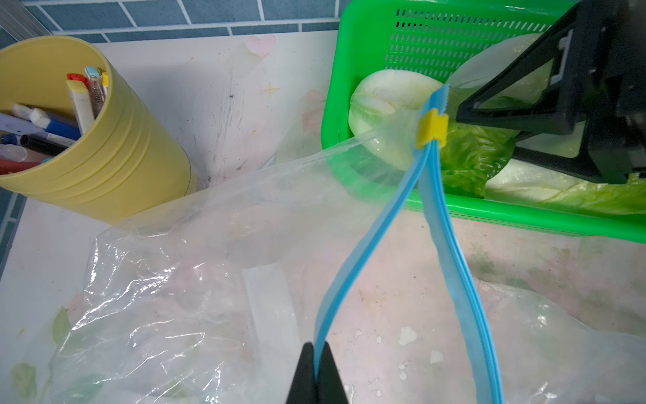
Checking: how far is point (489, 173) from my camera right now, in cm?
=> 20.5
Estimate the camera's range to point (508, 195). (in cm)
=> 21.7
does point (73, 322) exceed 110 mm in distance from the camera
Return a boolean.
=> True
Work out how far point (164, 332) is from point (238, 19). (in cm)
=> 44.4
